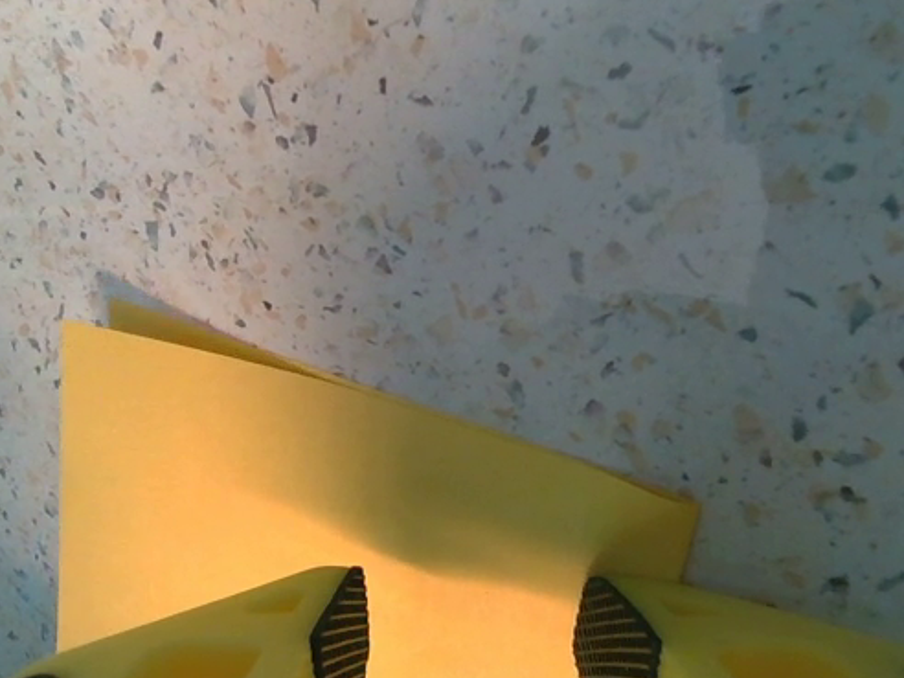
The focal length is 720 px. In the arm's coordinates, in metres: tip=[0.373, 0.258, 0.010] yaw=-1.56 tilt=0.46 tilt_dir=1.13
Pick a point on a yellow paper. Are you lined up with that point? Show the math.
Yellow paper: at (223, 474)
Going straight down, the gripper lands at: (497, 582)
Offset right in the image ≈ -0.048 m
Offset up in the image ≈ 0.006 m
Image right, in the arm's axes = (cos(yaw), sin(yaw)) = (cos(-1.56), sin(-1.56)) = (0.011, -1.000)
Image up, in the arm's axes = (-sin(yaw), cos(yaw)) = (1.000, 0.011)
Move = offset right × image right + offset up × image up = -0.048 × (0.011, -1.000) + 0.006 × (1.000, 0.011) = (0.005, 0.048) m
Goal = tip + move = (0.373, 0.258) + (0.005, 0.048) = (0.378, 0.306) m
Distance to move = √(0.005² + 0.048²) = 0.048 m
Lined up (within 0.02 m)? 0.048 ≥ 0.02, so no
